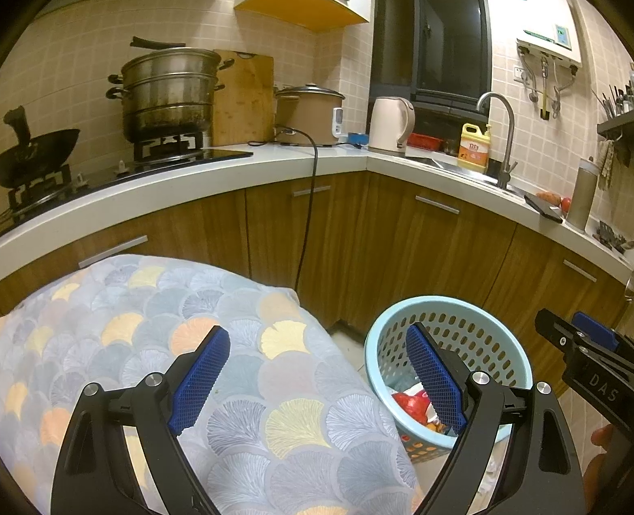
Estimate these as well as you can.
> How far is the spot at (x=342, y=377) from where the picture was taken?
I'd say 8.1 inches.
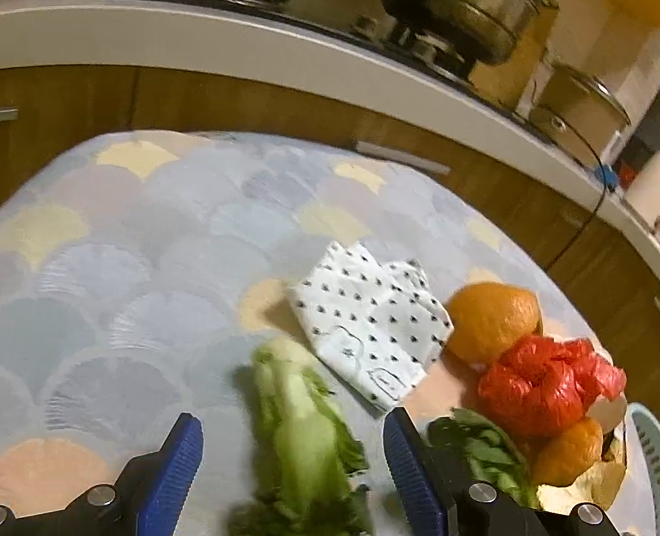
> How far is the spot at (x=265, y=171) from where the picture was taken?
I'd say 11.4 inches.
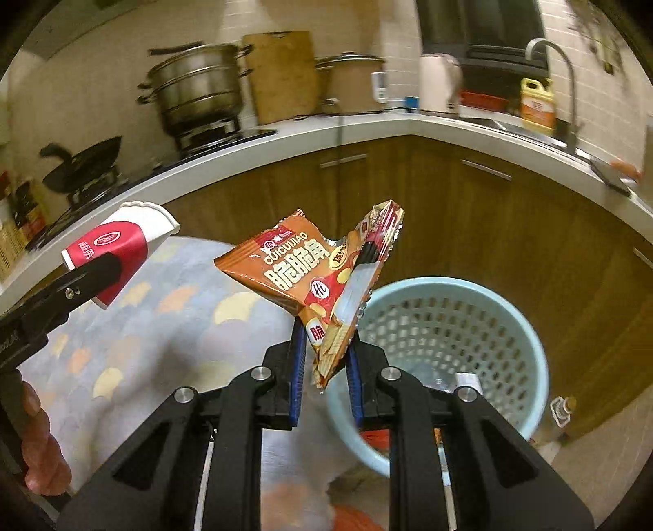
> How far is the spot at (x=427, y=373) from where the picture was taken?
I'd say 16.0 inches.
